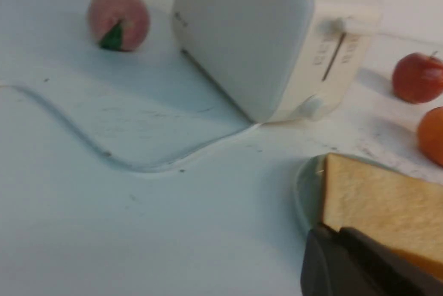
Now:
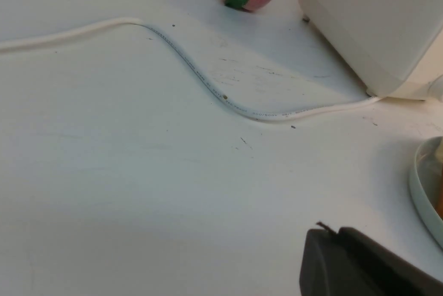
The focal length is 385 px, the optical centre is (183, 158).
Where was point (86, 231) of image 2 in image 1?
out of view
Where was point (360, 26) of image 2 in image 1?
[232, 58]
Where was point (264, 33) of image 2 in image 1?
[146, 71]
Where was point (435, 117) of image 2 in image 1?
[312, 130]
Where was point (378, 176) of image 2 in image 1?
[264, 206]
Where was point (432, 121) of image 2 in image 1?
[310, 135]
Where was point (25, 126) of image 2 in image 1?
out of view
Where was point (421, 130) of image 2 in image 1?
[300, 148]
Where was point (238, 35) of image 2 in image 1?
[119, 78]
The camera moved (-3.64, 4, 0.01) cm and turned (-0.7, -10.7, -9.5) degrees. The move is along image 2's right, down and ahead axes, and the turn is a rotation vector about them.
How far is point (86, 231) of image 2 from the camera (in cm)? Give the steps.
Match in image 1: out of view, so can't triangulate
Depth: about 20.9 cm
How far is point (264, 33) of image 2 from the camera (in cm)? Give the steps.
Match in image 1: (146, 71)
Lens distortion: small
Corrected for the turn = (146, 71) rotated by (0.7, 10.7, 9.5) degrees = (233, 67)
Parallax in y = 67 - 33 = 34 px
Pixels from centre = 67 - 158 = -91 px
Depth = (focal length * move down - pixels from centre * move ahead) / parallax = (385 * 4 - (-91) * 0.01) / 34 = (1540 - (-0.91)) / 34 = 1540.91 / 34 = 45.3 cm
